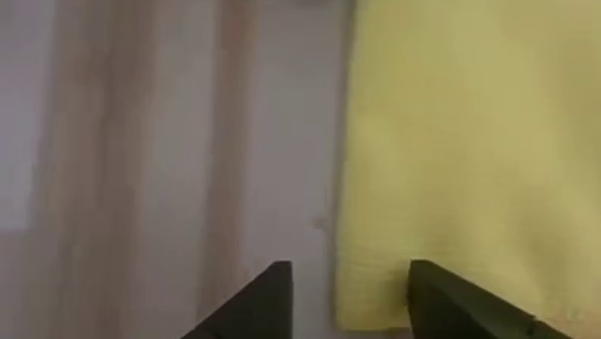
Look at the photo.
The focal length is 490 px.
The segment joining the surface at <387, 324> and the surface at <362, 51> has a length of 6.8 cm.
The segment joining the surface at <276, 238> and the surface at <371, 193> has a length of 2.5 cm.
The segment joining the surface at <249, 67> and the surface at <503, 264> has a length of 7.9 cm.
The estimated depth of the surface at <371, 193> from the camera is 11.9 cm.
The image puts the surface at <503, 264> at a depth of 11.4 cm.
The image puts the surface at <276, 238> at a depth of 11.6 cm.
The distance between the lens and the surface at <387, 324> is 11.1 cm.
